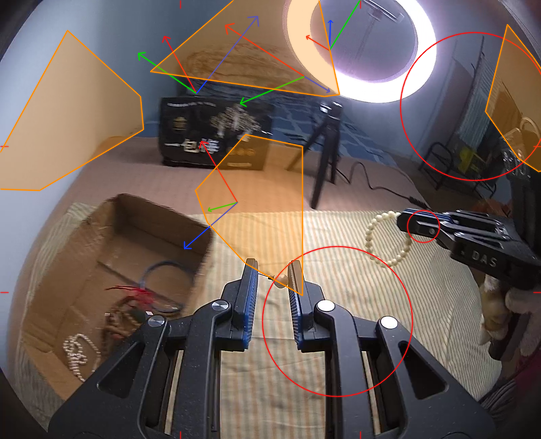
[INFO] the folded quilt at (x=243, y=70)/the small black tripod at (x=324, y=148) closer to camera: small black tripod
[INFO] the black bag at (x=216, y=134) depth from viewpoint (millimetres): 385
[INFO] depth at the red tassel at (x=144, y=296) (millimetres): 188
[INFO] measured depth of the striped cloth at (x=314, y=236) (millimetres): 332
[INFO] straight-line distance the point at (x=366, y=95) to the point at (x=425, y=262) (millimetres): 342
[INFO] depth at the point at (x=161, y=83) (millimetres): 671
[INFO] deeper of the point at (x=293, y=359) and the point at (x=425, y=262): point at (x=425, y=262)
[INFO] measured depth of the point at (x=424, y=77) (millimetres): 225
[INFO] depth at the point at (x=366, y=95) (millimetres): 289
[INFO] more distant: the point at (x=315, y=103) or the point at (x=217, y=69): point at (x=315, y=103)
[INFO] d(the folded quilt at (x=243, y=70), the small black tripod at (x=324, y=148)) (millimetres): 810
